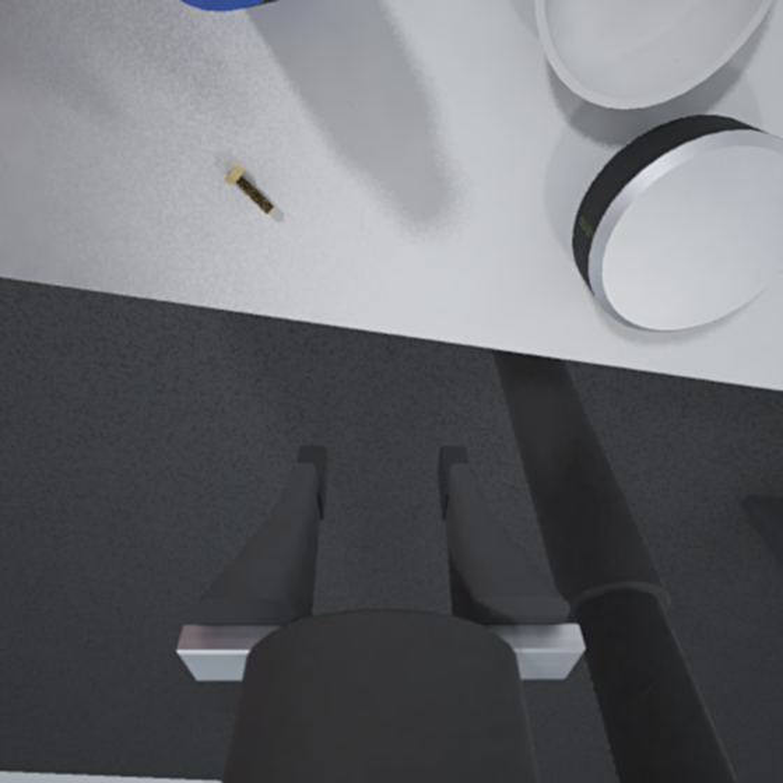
**How far forward, along the gripper's axis, is the bolt at (248, 189) from the tips of the jaws? (in cm) Answer in a sentence.**
The axial distance from the jaws to the bolt at (248, 189) is 11.5 centimeters.

**Is the can at (683, 224) less than 30 centimeters from the gripper's fingertips?**
yes

**Should the TCP slide left or right to align with the bolt at (248, 189)? Answer in a sentence.**
Relative to the gripper, the bolt at (248, 189) is on the left.

**Looking down the gripper's axis, how far ahead of the tips is the point at (422, 255)? (in cm) Answer in a sentence.**
To be level with the point at (422, 255), the gripper must still advance 12.0 centimeters.

**If the end effector travels 21 centimeters straight along where it's pointed, does it stop short of the point at (378, 123)?**
no

**The point at (146, 151) sits on which side of the fingers, left or right? Answer in a sentence.**
For alignment with the point at (146, 151), the direction of travel is left.

**how far ahead of the gripper tips is the point at (146, 151) along its axis
(in cm) Answer in a sentence.**
The remaining forward travel before the fingers are even with the point at (146, 151) is 12.3 centimeters.

**Looking at the image, how far left or right of the fingertips is the point at (422, 255)? (in cm) Answer in a sentence.**
The lateral move that lines the hand up with the point at (422, 255) is 1.9 centimeters to the right.

